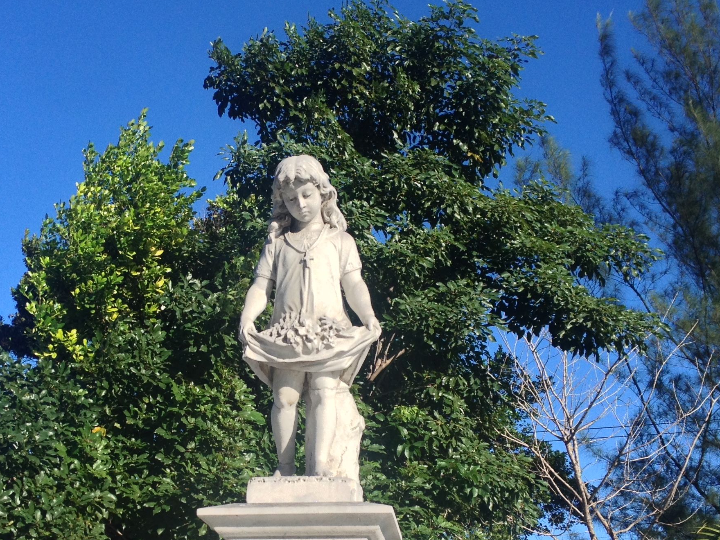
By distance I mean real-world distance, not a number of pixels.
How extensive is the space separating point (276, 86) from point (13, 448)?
245 inches

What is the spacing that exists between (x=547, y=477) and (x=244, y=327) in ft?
27.7

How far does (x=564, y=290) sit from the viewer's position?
43.3 feet

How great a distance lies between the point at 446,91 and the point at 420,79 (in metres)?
0.41

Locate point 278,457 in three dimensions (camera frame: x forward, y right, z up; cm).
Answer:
(623, -49, -113)

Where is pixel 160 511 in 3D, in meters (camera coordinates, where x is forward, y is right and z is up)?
(11.73, -2.28, -2.76)

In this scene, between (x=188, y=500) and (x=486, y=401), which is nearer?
(x=188, y=500)

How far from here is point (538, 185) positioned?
14.5 m

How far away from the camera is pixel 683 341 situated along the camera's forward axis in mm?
13959

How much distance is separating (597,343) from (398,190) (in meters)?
3.23

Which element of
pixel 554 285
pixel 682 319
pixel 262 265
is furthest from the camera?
pixel 682 319

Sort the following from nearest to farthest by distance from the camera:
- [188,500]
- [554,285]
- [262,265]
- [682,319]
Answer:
[262,265]
[188,500]
[554,285]
[682,319]

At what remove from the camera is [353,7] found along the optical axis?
49.3ft

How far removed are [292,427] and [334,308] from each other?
2.59ft

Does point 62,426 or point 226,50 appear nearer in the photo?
point 62,426

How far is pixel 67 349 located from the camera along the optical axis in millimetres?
12823

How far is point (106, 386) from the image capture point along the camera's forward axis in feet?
40.1

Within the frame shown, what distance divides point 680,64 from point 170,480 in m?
11.1

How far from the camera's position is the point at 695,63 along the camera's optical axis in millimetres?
17449

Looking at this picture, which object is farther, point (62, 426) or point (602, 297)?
point (602, 297)

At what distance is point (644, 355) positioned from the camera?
48.0ft

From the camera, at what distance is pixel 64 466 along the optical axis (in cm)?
1134

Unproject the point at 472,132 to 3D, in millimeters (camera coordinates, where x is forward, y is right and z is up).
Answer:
(15012, 1564, 1912)
